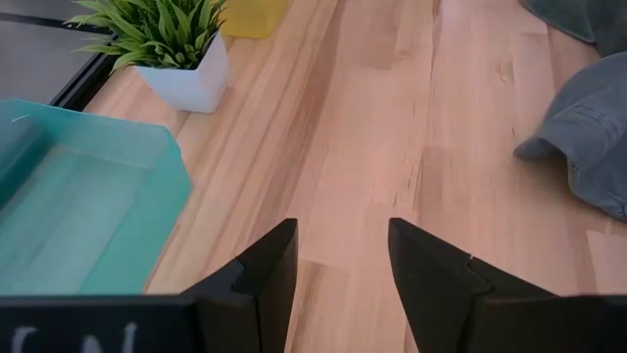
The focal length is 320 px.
Need depth of the small potted plant at (177,49) from the camera. A rough figure will do. Reply in plain English.
=> It's roughly 28 cm from the lens.
Work out how far the teal bin at (79,207) is from the camera's viewpoint. A rough figure will do. Reply in plain English.
=> 30 cm, roughly.
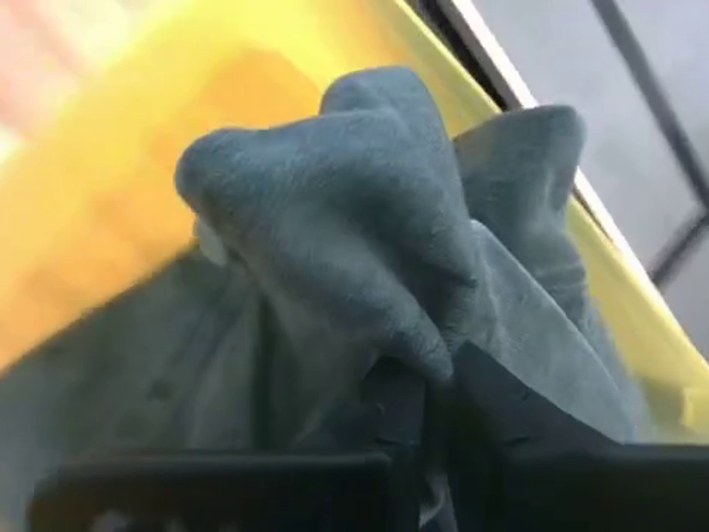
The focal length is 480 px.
Need depth of the point at (696,176) from the camera. A rough figure will do. Reply in plain English.
=> It's roughly 143 cm from the lens.
Work out how far the point at (544,423) is from the camera's viewpoint. A rough figure will do. Reply in plain English.
=> 6 cm, roughly.
